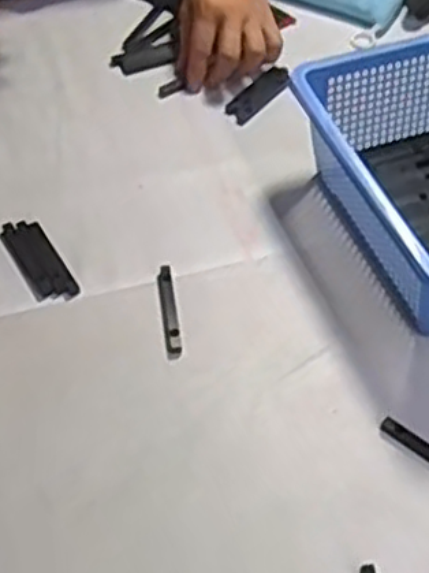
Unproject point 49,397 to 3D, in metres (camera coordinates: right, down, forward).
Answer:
(-0.115, 0.077, 0.634)

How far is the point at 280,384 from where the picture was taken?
0.634 m

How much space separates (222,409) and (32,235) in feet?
0.724

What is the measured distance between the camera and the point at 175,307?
26.62 inches

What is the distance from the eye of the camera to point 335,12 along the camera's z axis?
919 mm

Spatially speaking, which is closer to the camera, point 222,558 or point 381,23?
point 222,558

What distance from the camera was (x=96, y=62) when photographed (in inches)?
34.02

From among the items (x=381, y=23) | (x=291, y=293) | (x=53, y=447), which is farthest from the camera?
(x=381, y=23)

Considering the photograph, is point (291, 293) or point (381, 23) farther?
point (381, 23)

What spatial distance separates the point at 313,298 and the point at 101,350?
0.167 metres

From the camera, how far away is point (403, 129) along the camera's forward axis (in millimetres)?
795

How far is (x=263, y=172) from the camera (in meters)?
0.773

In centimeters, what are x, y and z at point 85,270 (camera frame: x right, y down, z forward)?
(-10.0, -1.3, 69.5)

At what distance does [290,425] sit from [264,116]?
0.333 meters

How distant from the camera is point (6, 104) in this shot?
2.704ft

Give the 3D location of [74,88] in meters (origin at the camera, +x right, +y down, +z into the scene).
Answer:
(-0.133, -0.189, 0.847)

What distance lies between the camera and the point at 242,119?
81.9 centimetres

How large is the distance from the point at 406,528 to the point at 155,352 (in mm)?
214

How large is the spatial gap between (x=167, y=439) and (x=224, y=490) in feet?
0.180

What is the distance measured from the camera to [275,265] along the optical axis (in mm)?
712

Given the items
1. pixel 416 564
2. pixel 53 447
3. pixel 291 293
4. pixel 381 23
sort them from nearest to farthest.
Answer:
1. pixel 416 564
2. pixel 53 447
3. pixel 291 293
4. pixel 381 23

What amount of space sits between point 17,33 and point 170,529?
54.4 cm

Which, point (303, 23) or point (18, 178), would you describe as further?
point (303, 23)
